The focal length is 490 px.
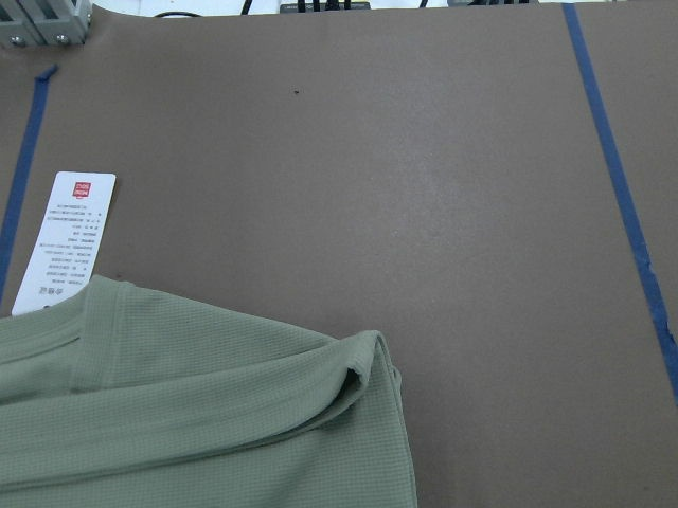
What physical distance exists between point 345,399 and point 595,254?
0.593 feet

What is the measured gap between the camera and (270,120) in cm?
34.5

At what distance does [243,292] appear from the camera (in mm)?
295

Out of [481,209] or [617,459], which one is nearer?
[617,459]

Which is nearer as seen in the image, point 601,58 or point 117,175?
point 117,175

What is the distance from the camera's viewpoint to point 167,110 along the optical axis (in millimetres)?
348

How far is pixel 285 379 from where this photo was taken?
272 millimetres

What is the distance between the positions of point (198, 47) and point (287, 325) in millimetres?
230

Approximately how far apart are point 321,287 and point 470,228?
103mm

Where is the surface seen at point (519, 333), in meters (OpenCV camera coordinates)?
(0.105, 0.048, 0.287)

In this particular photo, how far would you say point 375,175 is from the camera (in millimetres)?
328

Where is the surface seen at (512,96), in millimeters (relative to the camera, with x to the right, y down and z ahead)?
(124, -113, 355)

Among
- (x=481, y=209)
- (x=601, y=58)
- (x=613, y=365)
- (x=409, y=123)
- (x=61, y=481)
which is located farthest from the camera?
(x=601, y=58)

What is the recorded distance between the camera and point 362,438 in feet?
0.850

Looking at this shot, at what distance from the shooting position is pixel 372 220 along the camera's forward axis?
315 millimetres

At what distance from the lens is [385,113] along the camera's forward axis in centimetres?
34.8

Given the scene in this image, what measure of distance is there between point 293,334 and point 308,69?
0.201 m

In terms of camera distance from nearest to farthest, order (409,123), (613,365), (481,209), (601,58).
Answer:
(613,365), (481,209), (409,123), (601,58)

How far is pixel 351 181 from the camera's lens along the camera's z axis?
0.326 meters

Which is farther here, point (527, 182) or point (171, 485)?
point (527, 182)

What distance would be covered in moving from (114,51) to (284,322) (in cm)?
25.0

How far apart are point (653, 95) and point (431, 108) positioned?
6.40 inches

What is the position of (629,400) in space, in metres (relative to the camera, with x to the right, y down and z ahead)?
(0.161, 0.083, 0.272)
